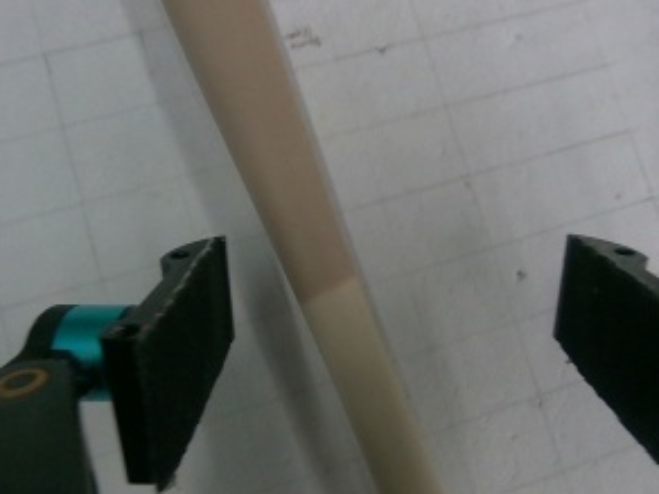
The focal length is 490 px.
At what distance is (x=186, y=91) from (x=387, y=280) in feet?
0.228

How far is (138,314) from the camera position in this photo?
6.9 centimetres

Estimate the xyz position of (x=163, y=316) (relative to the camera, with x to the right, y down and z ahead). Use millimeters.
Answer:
(-23, 10, 69)

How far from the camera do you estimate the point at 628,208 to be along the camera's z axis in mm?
128

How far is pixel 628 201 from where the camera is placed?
0.422 feet

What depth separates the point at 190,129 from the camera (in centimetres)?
12.3

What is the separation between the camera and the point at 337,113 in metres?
0.126

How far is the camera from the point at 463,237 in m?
0.125

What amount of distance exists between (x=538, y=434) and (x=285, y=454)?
0.207ft

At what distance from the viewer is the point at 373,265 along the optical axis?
0.122 metres

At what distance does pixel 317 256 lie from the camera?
119 millimetres

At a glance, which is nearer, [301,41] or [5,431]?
[5,431]

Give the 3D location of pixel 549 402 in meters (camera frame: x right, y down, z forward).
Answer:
(0.056, 0.039, 0.122)

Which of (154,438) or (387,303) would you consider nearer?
(154,438)

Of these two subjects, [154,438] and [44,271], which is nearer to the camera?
[154,438]

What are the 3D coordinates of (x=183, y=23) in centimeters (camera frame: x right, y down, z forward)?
(-3.6, -5.6, 12.4)

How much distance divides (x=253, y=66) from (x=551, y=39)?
0.081 metres

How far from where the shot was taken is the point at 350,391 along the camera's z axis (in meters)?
0.116

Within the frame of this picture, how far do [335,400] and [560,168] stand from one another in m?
0.084

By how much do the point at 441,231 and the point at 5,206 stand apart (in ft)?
0.349

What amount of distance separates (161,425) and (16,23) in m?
0.112
